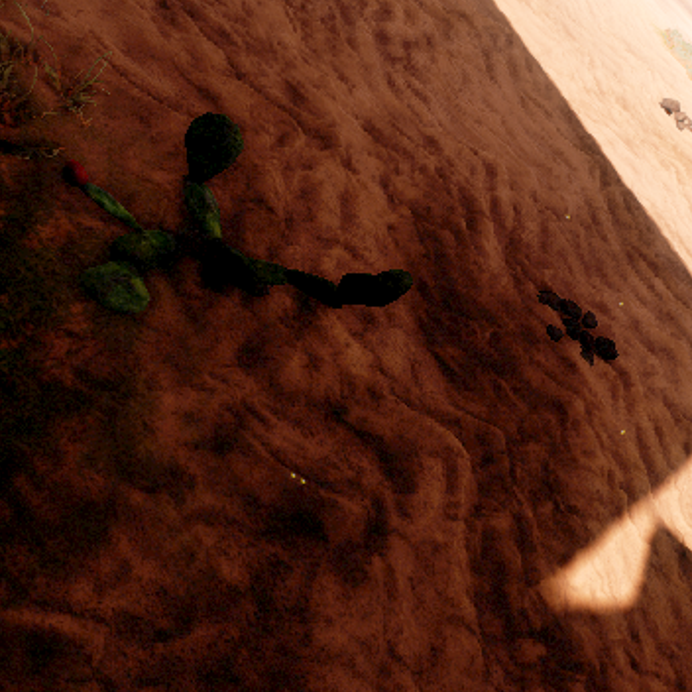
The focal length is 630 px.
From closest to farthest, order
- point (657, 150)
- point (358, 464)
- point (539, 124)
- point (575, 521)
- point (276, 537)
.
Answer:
point (276, 537) < point (358, 464) < point (575, 521) < point (539, 124) < point (657, 150)

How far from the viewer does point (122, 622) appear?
4.69 ft

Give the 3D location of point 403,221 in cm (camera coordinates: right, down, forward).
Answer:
(26, -54, 263)

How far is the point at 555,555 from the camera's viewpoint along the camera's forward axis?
2196 millimetres

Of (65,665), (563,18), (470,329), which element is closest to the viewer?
(65,665)

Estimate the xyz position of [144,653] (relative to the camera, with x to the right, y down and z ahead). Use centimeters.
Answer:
(-39, 60, 143)

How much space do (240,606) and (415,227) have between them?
5.41ft

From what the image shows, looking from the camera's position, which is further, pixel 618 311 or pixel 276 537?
pixel 618 311

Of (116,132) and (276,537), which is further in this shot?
(116,132)

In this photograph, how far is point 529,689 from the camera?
6.09 feet

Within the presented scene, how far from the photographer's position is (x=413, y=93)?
3.50 m

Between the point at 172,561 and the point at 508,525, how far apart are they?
1.07 m

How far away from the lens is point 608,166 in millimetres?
4457

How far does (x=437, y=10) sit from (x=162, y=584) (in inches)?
168

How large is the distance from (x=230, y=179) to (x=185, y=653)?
1402 millimetres

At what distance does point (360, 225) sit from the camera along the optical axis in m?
2.42

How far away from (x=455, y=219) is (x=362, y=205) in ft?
2.12

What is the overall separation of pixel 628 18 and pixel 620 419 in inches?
258

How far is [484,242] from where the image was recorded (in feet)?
9.86

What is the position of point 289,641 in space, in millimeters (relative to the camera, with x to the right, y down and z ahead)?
(-113, 656, 1574)

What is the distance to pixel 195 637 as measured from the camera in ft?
4.84

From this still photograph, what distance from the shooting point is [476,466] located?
219 centimetres

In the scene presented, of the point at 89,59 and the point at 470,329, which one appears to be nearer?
the point at 89,59
